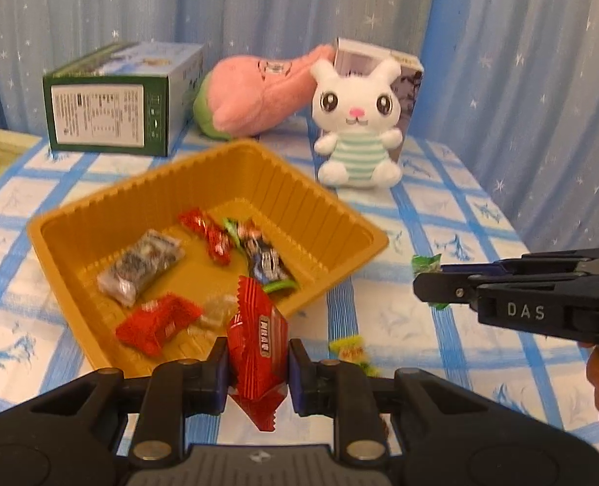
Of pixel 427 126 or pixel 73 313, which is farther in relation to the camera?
pixel 427 126

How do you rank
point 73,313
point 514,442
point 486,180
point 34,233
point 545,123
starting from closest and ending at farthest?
point 514,442
point 73,313
point 34,233
point 545,123
point 486,180

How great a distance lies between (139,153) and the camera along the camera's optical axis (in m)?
0.487

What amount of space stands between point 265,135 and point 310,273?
33.0 centimetres

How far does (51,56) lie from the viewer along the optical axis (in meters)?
0.786

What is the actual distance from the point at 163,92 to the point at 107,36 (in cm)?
52.0

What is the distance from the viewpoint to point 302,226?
39.4cm

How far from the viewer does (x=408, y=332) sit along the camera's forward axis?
345 mm

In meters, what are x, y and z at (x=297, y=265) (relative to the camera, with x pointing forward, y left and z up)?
(0.379, 0.002, -0.024)

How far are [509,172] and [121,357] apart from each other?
849mm

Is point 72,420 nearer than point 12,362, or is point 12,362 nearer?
point 72,420

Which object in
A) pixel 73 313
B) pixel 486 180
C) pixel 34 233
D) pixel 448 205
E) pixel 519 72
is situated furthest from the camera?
pixel 486 180

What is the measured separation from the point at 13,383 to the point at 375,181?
483mm

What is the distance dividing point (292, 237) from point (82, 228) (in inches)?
8.76

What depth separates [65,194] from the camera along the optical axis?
39.4 cm

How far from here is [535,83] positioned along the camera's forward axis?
2.011 feet

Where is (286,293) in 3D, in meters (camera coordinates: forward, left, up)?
(0.339, 0.012, -0.047)

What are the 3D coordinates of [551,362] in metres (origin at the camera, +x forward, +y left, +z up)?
(0.342, -0.307, -0.136)

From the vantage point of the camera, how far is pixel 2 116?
92.8cm

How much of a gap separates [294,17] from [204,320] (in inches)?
26.94

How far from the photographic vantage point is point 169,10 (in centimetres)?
66.7

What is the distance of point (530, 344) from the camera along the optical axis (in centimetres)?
35.8

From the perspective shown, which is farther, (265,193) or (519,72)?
(519,72)
